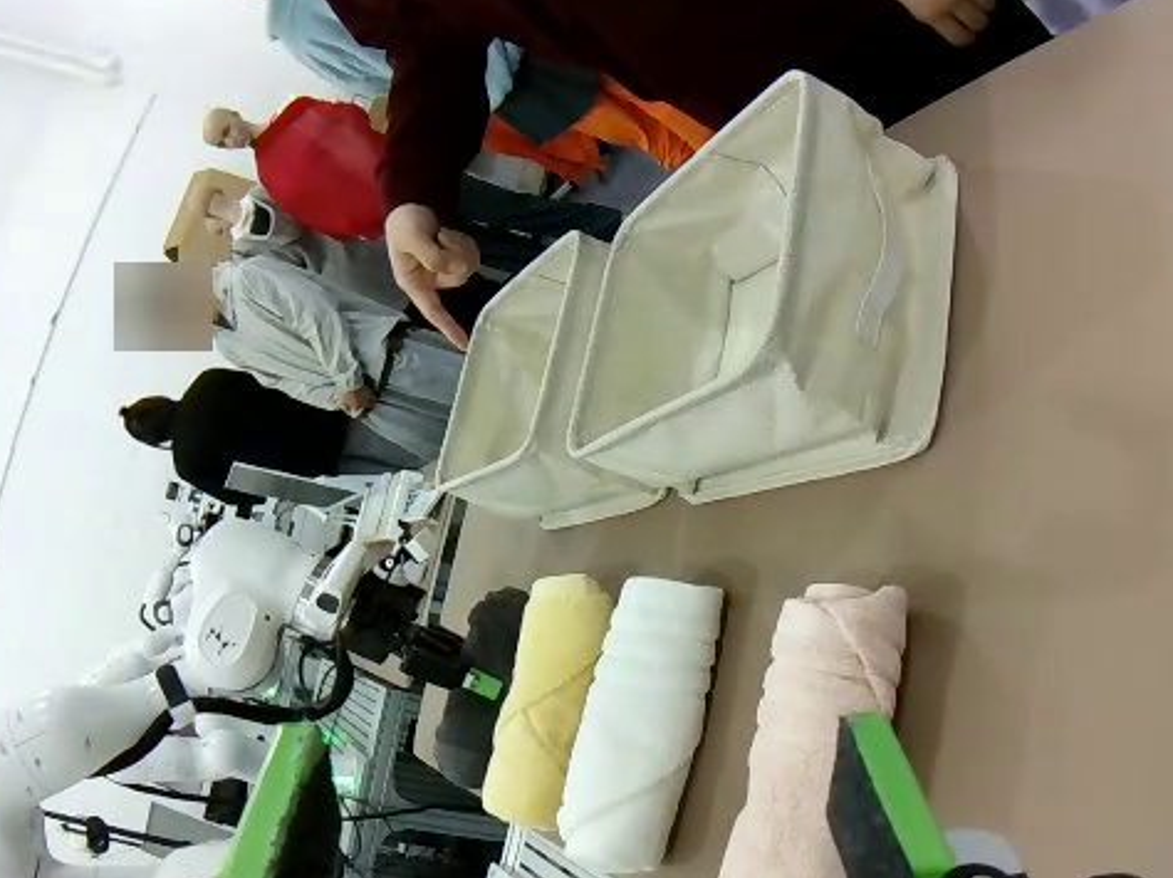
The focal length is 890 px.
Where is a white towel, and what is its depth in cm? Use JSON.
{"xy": [639, 730], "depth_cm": 60.1}
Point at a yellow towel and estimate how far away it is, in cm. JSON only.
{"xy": [562, 624], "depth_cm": 76.7}
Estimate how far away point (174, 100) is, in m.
5.038
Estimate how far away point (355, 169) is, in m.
3.127
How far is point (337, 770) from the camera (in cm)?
229.9
